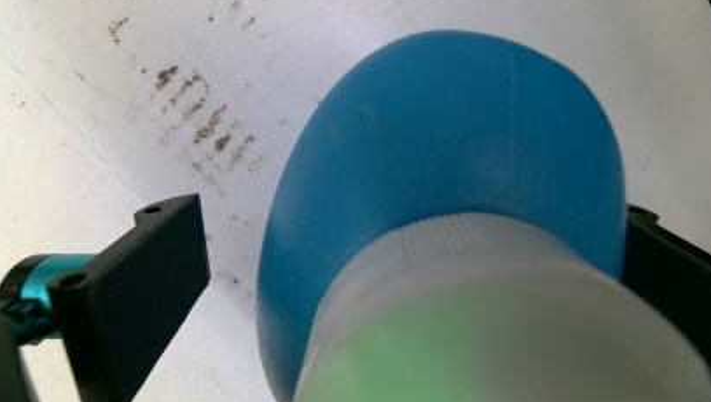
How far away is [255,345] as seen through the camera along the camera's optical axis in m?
0.248

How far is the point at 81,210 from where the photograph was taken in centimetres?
22.4

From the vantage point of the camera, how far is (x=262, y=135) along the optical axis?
20.9 centimetres

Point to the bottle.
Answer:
(446, 191)

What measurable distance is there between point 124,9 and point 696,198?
1.089 ft

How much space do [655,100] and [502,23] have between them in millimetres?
94

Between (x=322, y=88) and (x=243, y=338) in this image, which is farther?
(x=243, y=338)

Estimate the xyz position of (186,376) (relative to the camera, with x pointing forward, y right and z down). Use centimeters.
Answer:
(25.6, -11.6, 12.0)

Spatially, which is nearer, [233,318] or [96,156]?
[96,156]

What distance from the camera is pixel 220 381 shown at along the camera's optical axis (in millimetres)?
257

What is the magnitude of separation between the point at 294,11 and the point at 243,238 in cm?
13.0

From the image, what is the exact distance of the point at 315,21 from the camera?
195 mm

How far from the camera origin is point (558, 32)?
0.195 m

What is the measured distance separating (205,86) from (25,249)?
6.19 inches

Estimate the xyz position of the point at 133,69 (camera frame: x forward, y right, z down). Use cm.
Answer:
(20.3, -12.1, -7.2)

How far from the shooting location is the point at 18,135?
214 mm

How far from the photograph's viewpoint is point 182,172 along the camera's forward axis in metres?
0.216
